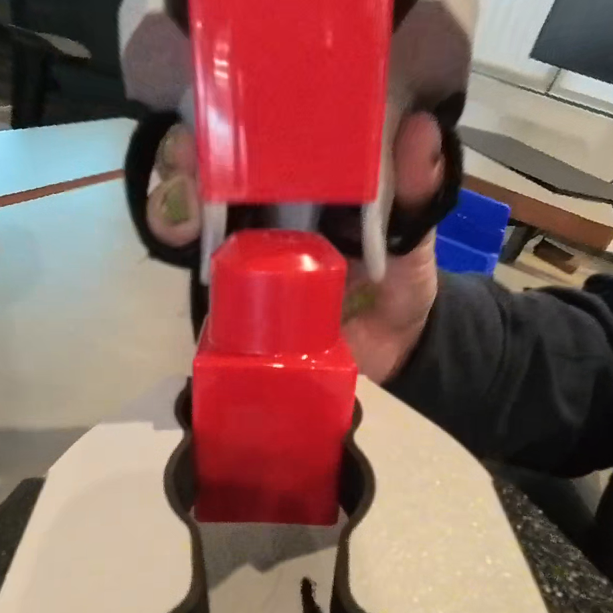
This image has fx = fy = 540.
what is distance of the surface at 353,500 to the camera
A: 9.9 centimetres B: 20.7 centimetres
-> A
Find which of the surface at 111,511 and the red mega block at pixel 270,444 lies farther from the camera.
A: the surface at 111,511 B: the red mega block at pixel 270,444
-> B
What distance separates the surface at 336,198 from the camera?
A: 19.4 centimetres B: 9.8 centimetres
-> B
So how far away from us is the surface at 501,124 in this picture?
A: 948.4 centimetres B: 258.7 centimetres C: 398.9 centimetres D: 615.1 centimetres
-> C
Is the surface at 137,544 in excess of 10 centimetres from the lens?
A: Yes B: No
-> B
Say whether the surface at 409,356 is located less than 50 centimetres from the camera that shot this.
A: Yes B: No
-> A
